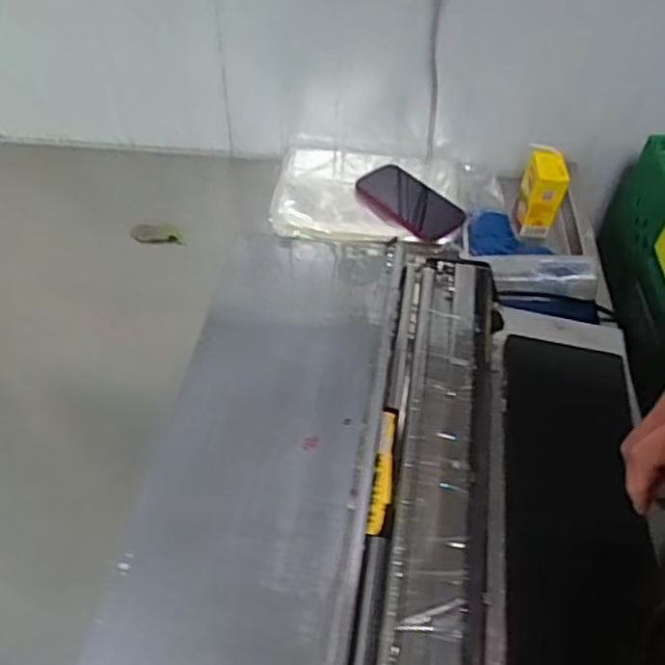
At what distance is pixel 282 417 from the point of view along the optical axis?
22.63 inches

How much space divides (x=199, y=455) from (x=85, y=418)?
0.690m

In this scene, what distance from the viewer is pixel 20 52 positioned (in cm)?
102.4

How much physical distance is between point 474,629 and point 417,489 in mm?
113

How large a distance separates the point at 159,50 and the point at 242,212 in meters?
0.268

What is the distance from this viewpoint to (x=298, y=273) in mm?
678

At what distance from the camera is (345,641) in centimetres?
45.9

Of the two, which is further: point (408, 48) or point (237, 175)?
point (237, 175)

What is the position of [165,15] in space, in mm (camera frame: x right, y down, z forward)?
(-240, -454, 953)

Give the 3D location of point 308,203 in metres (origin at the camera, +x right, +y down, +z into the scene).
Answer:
(-0.034, -0.186, 0.961)

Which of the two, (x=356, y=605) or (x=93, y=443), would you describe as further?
(x=93, y=443)

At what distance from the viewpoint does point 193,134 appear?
43.99 inches

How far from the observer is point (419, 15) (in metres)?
0.883

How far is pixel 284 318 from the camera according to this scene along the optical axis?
2.079ft

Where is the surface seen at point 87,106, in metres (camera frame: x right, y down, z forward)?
(-0.403, -0.371, 1.091)

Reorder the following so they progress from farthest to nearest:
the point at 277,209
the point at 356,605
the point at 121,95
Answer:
the point at 121,95 > the point at 277,209 > the point at 356,605

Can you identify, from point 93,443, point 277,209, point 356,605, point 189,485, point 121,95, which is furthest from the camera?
point 93,443

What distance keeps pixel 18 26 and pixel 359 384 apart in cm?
80.0

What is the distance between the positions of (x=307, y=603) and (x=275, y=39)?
785mm

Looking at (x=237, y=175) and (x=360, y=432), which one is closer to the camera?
(x=360, y=432)

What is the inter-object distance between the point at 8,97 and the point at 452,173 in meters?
0.719

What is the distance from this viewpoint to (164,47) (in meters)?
0.998

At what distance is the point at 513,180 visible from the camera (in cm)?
107.1
